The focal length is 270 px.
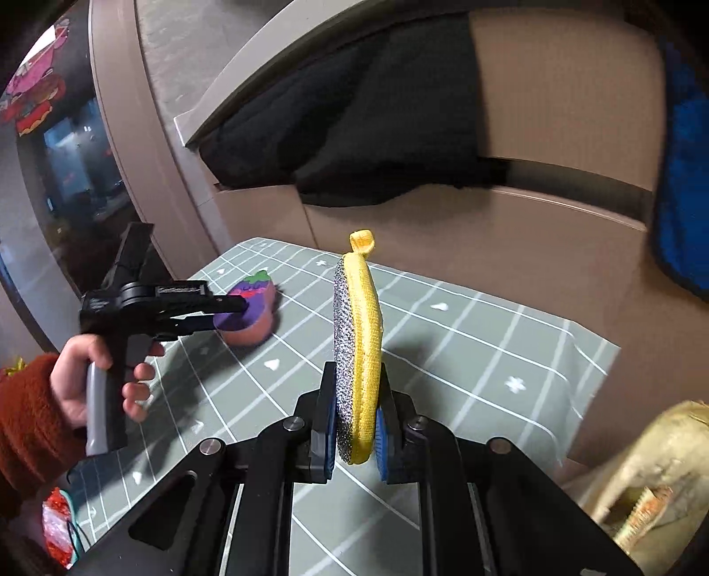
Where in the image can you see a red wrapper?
(58, 527)

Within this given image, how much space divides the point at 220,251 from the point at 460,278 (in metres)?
0.780

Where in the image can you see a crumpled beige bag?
[655, 478]

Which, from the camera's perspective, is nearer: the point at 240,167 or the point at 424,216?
the point at 424,216

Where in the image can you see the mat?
(465, 354)

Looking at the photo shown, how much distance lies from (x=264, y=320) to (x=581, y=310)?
0.317 meters

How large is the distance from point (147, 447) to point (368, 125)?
38.4 centimetres

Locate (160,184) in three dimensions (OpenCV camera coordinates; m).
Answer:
(-0.571, -0.346, 0.608)

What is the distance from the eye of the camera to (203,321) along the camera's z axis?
28.7 centimetres

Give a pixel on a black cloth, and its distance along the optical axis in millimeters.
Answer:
(354, 132), 229 millimeters

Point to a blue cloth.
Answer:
[683, 177]

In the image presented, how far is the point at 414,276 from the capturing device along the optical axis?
1.016ft

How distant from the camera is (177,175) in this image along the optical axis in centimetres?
62.4

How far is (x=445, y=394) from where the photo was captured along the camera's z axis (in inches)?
7.39

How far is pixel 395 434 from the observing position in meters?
0.075

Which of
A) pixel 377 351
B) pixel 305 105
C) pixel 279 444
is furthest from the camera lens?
pixel 305 105

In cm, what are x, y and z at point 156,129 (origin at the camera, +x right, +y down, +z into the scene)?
(-56.7, -49.4, 51.6)

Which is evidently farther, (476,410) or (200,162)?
(200,162)

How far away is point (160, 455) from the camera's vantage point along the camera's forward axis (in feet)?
0.601

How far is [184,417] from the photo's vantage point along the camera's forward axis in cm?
21.9

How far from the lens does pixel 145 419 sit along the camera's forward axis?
0.723 ft

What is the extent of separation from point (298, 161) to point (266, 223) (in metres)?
0.256
